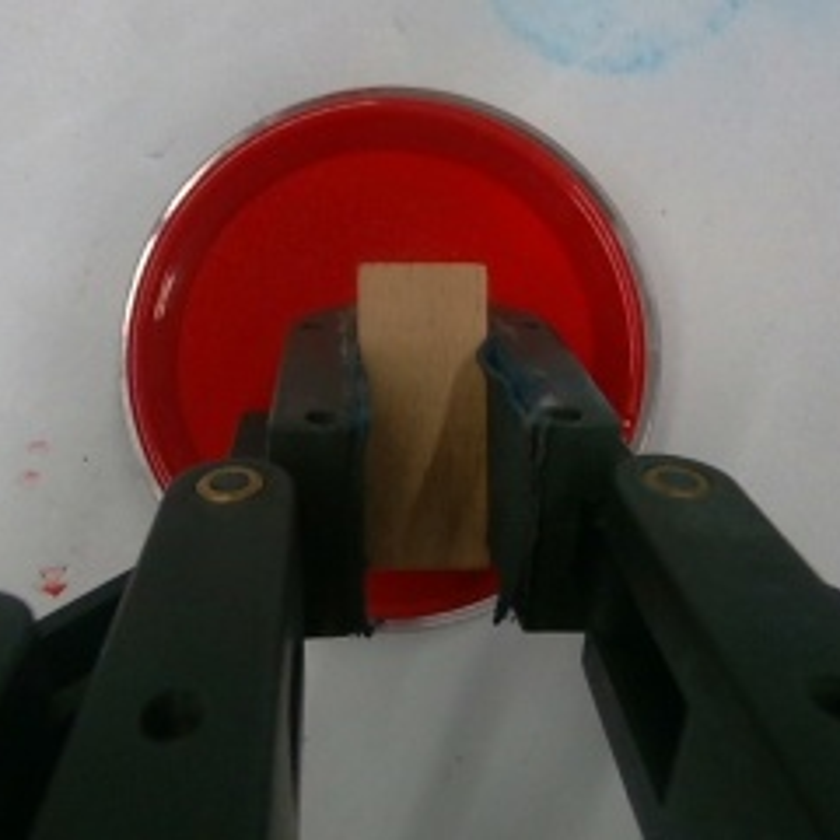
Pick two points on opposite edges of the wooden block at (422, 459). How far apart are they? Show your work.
Actual span ≈ 3.8 cm
Opposite edges: (421, 263), (424, 568)
Span in the image = √((424 - 421)² + (568 - 263)²) = 305 px
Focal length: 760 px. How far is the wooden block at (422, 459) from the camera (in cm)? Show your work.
Distance from the camera = focal length × actual span / span in the image = 760 × 3.8 / 305 = 9.5 cm
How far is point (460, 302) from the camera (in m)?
0.09
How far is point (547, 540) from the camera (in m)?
0.08
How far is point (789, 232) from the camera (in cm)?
11.8
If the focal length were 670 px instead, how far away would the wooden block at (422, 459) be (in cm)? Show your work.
Distance from the camera = focal length × actual span / span in the image = 670 × 3.8 / 305 = 8.3 cm
